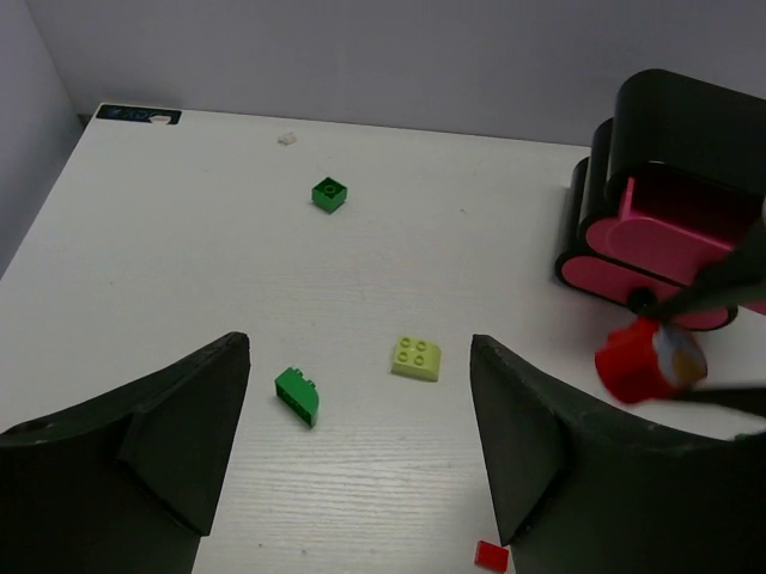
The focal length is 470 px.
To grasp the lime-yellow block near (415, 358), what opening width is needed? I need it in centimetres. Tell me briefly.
Probably around 4.8 centimetres.

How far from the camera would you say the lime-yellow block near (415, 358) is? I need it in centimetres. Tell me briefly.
Approximately 45.3 centimetres.

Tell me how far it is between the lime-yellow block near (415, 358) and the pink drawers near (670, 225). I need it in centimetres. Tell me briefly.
That's roughly 24.7 centimetres.

